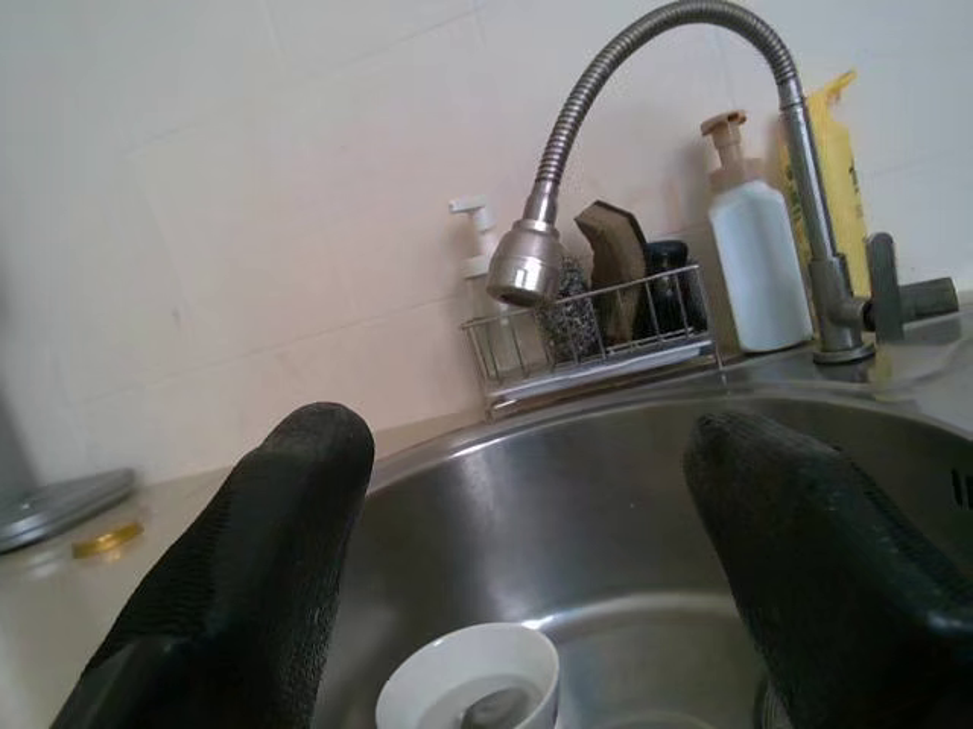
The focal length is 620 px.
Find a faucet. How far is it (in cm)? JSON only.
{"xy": [575, 110], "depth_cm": 35.1}
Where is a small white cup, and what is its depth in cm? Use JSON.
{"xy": [467, 696], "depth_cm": 42.1}
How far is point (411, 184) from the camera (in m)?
0.583
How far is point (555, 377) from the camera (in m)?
0.508
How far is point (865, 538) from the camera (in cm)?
6.2
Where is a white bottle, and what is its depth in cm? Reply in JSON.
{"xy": [756, 258], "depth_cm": 47.2}
